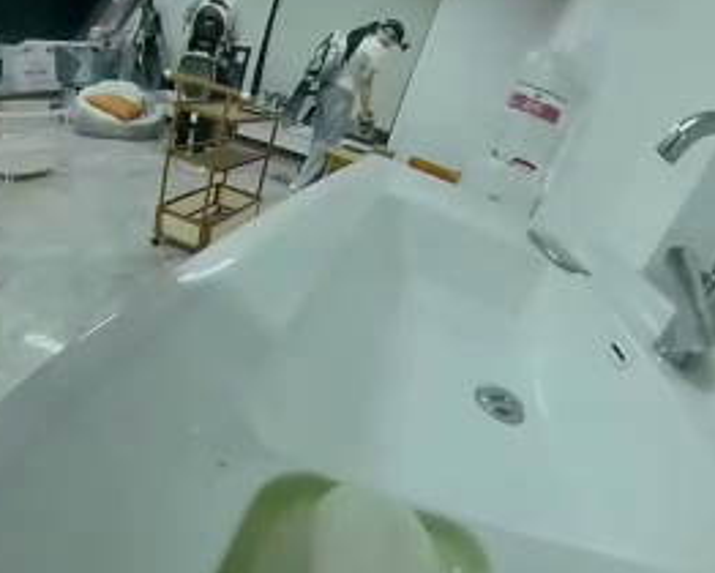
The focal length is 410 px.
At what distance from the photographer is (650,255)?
0.62 metres

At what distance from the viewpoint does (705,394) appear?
339 millimetres

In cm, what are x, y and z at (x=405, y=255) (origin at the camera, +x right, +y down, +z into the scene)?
(8.1, -5.5, 71.2)

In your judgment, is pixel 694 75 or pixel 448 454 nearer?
pixel 448 454

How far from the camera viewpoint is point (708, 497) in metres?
0.22

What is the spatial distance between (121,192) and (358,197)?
268.4cm

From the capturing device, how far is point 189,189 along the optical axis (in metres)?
2.87

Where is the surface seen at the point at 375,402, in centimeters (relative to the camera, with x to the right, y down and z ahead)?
(1.8, 12.1, 42.0)

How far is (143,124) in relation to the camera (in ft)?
12.44

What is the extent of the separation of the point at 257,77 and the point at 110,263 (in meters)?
3.83

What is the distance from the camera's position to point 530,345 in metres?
0.61

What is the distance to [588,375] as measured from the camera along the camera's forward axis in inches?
17.68

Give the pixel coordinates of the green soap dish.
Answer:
[274,538]

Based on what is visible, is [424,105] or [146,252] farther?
[424,105]

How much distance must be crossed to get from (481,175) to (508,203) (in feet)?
0.51

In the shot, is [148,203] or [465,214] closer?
[465,214]

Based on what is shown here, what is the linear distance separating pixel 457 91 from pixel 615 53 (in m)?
3.23

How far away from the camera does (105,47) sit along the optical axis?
401.3cm
